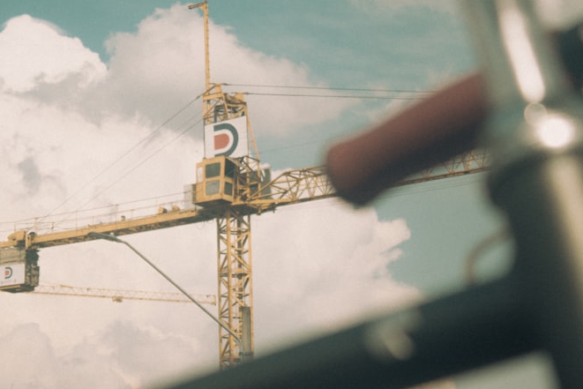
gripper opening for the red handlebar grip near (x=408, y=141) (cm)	3.4
